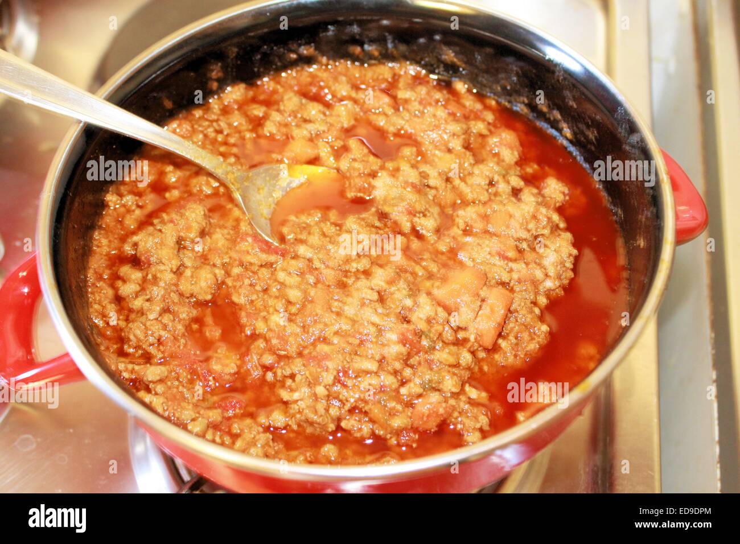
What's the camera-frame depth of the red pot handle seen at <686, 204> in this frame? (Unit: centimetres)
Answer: 39.6 cm.
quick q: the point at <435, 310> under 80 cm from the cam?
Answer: Yes.
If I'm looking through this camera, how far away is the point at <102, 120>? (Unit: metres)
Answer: 0.404 m.
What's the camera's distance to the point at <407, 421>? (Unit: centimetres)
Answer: 38.8 cm.
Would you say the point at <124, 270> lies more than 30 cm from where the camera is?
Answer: Yes.
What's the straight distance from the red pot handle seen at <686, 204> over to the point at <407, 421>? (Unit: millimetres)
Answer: 140 mm.
